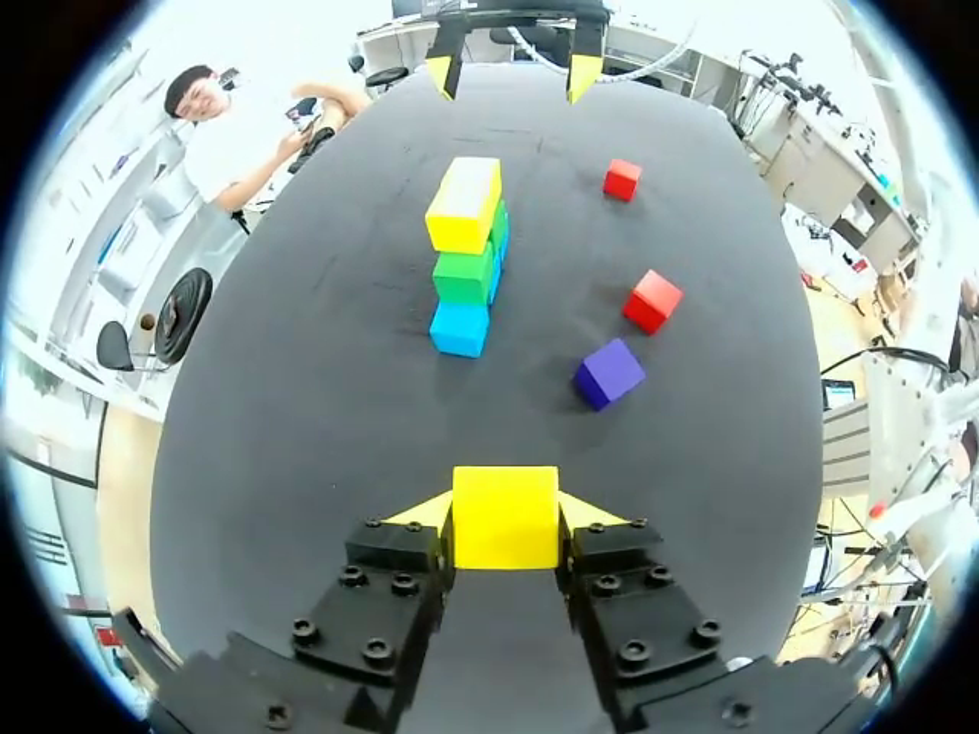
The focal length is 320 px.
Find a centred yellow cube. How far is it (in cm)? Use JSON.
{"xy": [505, 505], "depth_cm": 9.8}
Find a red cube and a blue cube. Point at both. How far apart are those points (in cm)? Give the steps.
Red cube: at (650, 305), depth ≈ 20.2 cm
Blue cube: at (461, 324), depth ≈ 19.8 cm
Difference across the image ≈ 12.9 cm
Depth difference = 20.2 - 19.8 = 0.4 cm
Distance = √(difference across the image² + depth difference²) = √(12.9² + 0.4²) = 12.9 cm
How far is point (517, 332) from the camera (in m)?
0.229
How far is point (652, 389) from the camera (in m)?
0.211
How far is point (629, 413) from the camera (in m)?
0.206
